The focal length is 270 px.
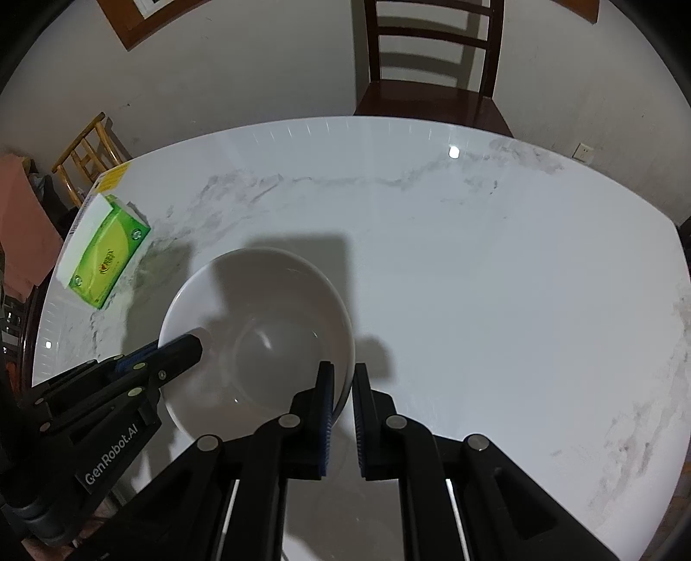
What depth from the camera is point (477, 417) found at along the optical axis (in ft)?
0.531

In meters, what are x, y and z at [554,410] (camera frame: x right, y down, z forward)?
(0.174, 0.091, 0.149)

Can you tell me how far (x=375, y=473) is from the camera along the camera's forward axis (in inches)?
2.54

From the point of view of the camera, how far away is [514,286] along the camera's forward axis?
0.188 metres

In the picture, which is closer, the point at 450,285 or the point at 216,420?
the point at 216,420

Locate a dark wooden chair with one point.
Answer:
(432, 65)

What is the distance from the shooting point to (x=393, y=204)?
22.8 centimetres

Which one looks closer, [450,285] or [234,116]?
[450,285]

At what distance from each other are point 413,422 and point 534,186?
0.287 metres

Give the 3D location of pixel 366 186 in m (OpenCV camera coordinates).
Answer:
(0.025, -0.108, 0.239)

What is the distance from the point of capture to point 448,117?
46.7 cm

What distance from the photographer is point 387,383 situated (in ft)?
0.595

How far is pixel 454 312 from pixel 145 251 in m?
0.349

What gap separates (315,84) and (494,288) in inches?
34.85

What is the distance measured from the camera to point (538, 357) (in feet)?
0.546

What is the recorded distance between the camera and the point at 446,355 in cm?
18.1

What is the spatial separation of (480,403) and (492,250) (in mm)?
127

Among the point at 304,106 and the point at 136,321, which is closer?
the point at 136,321
